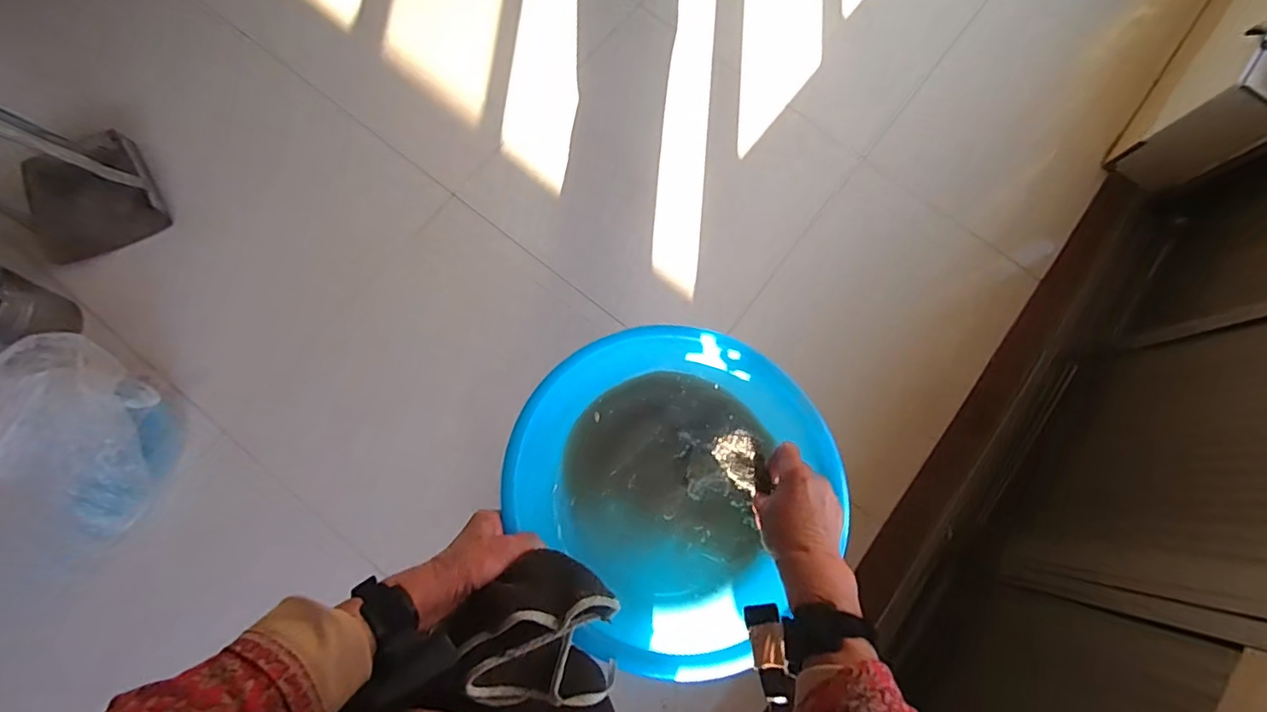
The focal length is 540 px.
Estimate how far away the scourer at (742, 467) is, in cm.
58.7
